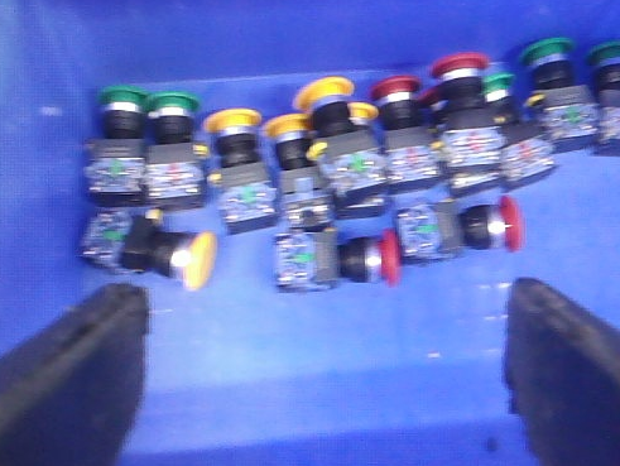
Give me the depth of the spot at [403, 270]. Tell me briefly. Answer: In this image, the depth of the spot at [403, 270] is roughly 0.414 meters.
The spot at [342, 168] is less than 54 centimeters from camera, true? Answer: yep
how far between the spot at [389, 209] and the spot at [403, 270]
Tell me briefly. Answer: distance from the spot at [389, 209] to the spot at [403, 270] is roughly 0.044 meters
